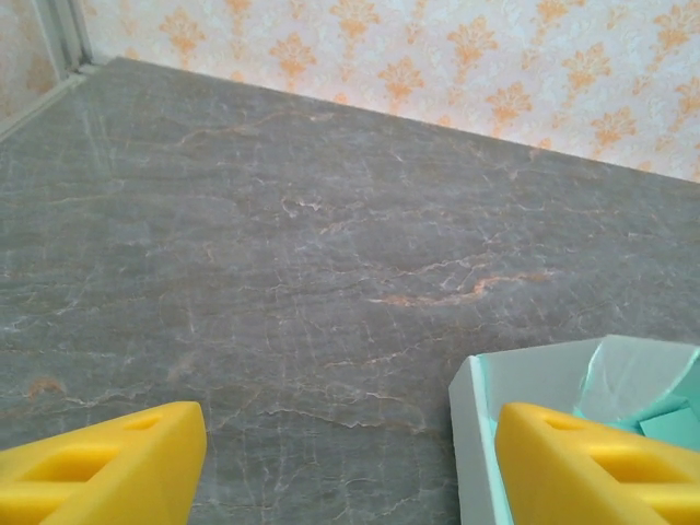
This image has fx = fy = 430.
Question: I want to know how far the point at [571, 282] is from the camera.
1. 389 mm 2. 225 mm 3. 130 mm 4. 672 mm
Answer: 1

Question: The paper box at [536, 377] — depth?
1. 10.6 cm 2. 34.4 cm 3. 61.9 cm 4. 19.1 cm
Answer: 4

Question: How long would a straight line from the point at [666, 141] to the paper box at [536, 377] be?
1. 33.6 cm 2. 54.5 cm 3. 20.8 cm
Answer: 2

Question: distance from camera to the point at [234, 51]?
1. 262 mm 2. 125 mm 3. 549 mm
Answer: 3

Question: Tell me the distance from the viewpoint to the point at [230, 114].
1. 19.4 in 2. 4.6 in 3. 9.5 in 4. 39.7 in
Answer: 1

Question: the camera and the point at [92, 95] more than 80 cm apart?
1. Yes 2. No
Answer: 2

